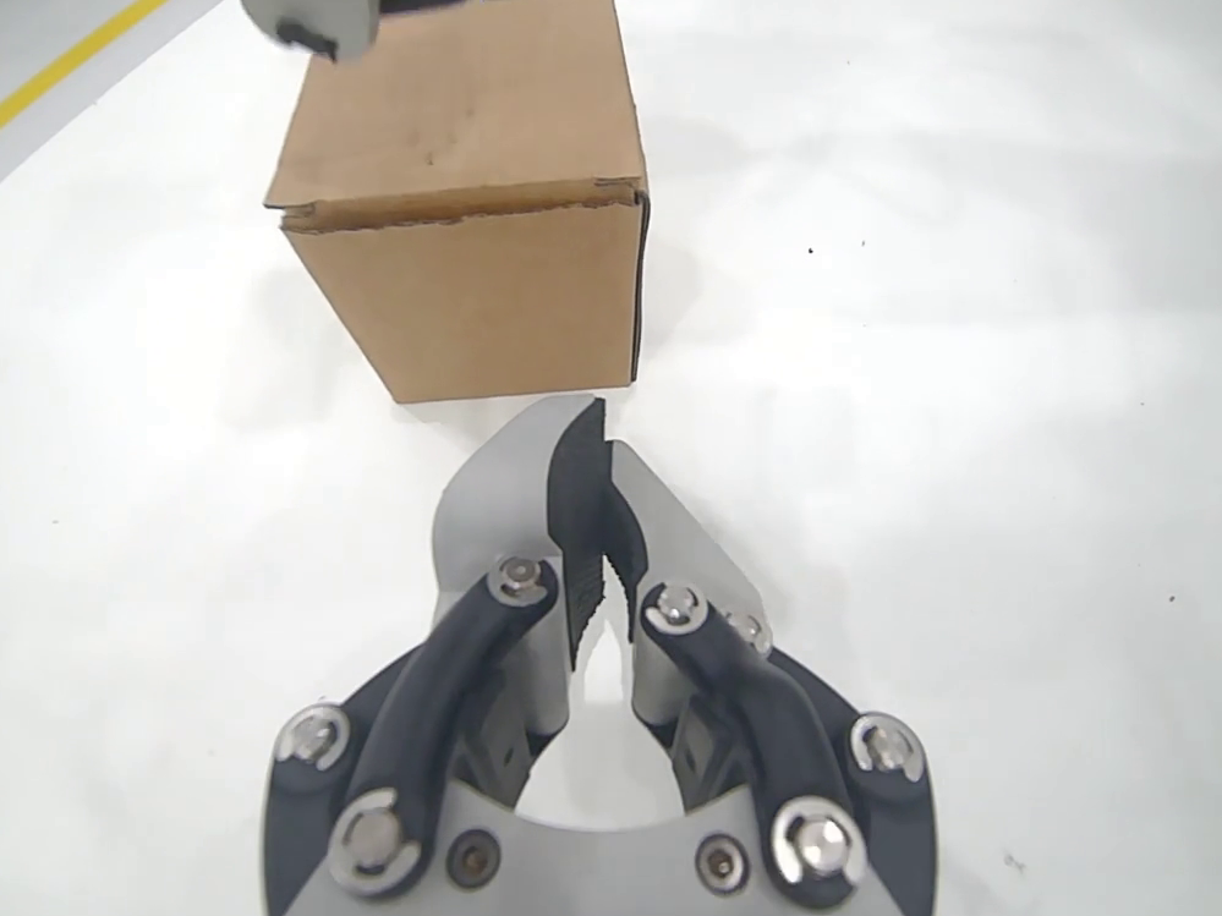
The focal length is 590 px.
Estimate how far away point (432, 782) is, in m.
0.065
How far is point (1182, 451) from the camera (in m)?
0.183
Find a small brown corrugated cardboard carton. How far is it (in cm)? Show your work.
Pixel: (461, 191)
Edges: (282, 213), (646, 186)
Span in the image = sqrt((646 - 282)^2 + (213 - 186)^2) = 365 px
Physical span: about 7.9 cm
Depth = focal length * physical span / span in the image = 590 * 7.9 / 365 = 12.8 cm
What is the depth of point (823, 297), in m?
0.212
